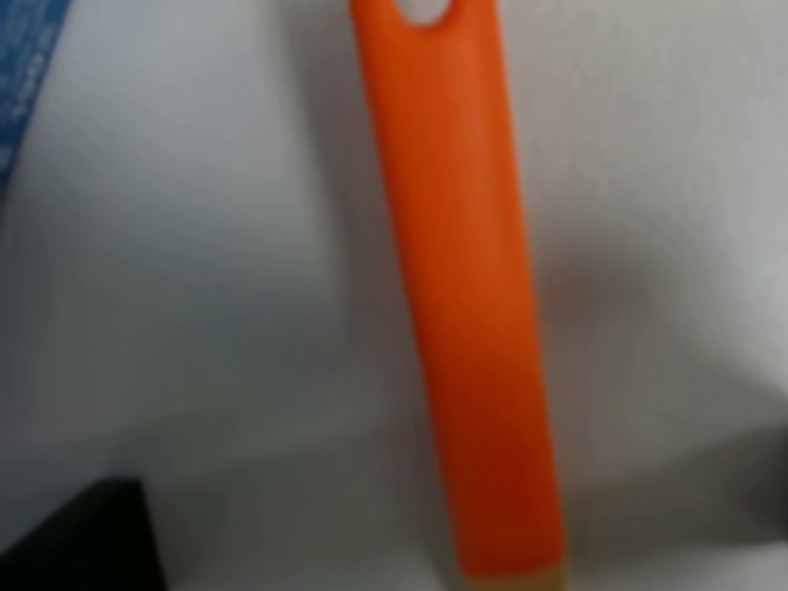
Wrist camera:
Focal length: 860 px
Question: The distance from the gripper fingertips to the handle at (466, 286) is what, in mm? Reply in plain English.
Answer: From the fingertips, the distance to the handle at (466, 286) comes to 41 mm.

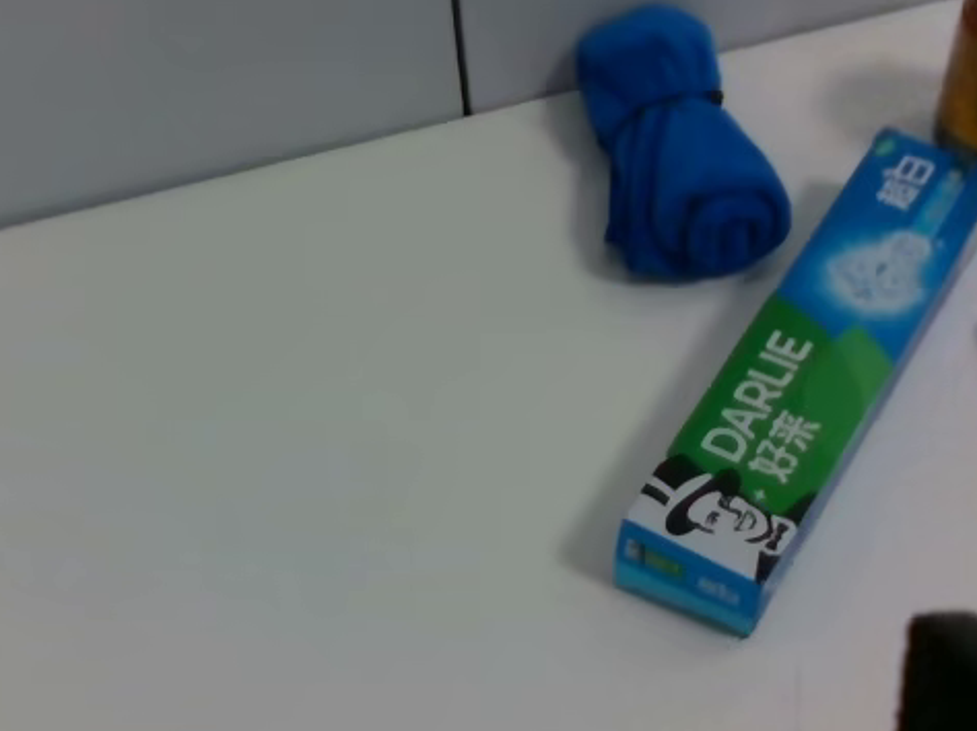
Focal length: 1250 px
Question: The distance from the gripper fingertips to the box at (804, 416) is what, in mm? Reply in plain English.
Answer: From the fingertips, the distance to the box at (804, 416) comes to 393 mm.

